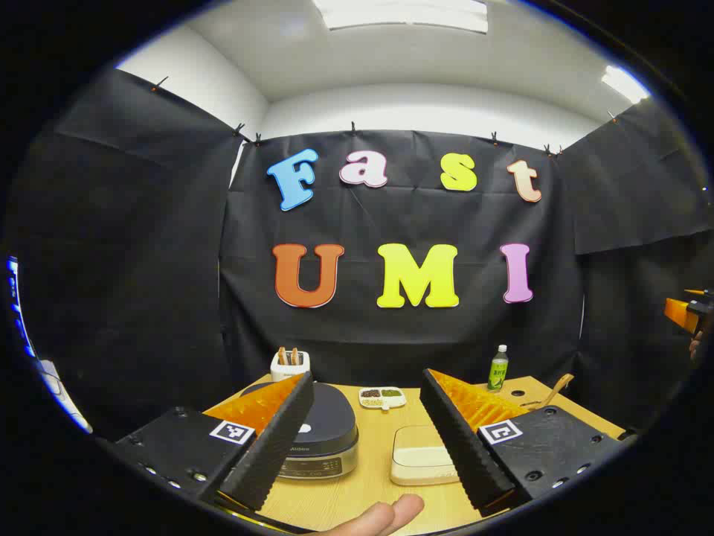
- Now determine: the spot at pixel (310, 325) or the spot at pixel (375, 97), which is farther from the camera?
- The spot at pixel (375, 97).
- Which is farther from the spot the photo was taken from, the spot at pixel (347, 237) or the spot at pixel (427, 115)?
- The spot at pixel (427, 115).
- distance from camera to the spot at pixel (425, 246)?
- Around 93.1cm.
